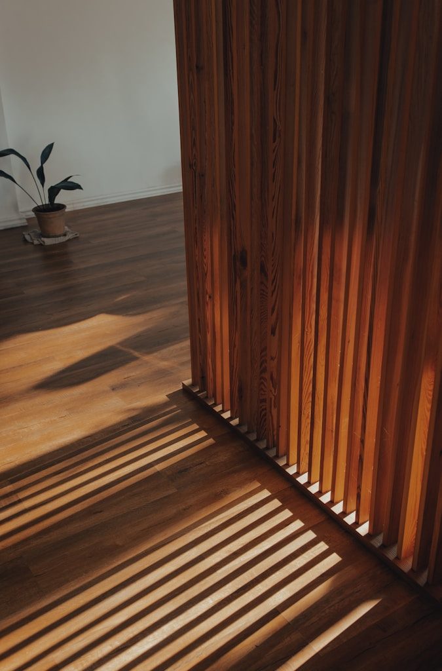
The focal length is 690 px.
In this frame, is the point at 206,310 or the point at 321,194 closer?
the point at 321,194

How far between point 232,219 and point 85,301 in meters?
1.84

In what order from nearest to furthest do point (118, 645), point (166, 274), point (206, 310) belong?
point (118, 645)
point (206, 310)
point (166, 274)

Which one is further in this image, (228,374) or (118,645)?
(228,374)

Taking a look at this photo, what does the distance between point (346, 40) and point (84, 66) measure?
4507 mm

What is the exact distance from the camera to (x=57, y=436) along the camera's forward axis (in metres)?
2.65

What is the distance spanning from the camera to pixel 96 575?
1982 millimetres

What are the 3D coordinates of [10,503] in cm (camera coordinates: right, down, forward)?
(-70, 56, 229)

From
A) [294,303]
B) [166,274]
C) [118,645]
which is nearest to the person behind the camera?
[118,645]

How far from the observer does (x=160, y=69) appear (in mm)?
6023

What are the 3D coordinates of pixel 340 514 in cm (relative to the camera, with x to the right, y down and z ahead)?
(36, 54, 210)

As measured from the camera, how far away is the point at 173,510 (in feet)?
7.29

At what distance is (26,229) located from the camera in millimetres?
5406

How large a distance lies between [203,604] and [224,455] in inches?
26.8

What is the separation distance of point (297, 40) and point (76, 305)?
2418 millimetres

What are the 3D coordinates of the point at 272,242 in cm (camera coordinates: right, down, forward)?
(16, -29, 212)

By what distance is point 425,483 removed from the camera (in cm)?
176

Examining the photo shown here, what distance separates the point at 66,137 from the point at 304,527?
452 centimetres

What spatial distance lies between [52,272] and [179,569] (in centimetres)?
284

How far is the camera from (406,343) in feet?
5.57

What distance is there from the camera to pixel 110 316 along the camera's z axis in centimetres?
372

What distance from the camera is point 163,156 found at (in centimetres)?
630

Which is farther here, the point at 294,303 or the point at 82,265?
the point at 82,265
